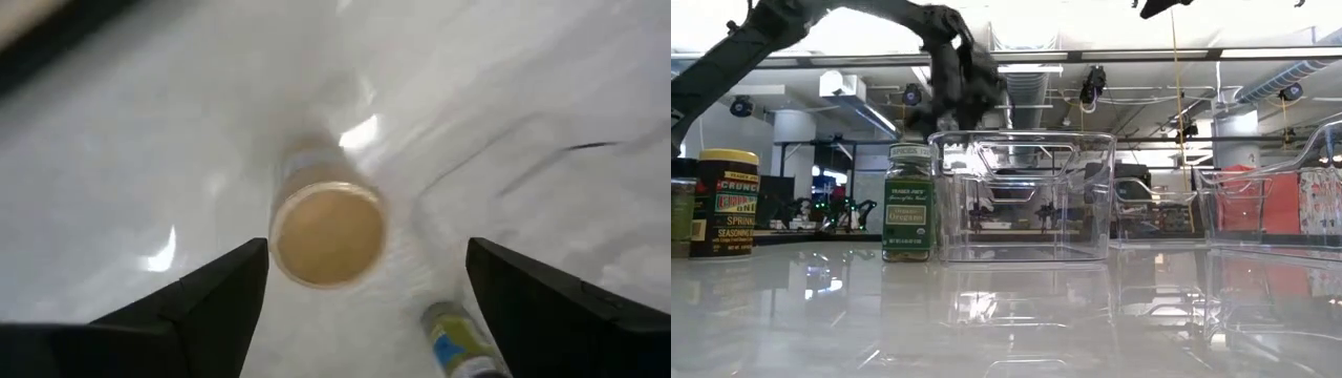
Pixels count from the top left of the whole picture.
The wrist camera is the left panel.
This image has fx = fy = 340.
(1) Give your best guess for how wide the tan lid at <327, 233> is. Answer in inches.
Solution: 2.1
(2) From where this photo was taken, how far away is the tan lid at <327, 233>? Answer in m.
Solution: 0.162
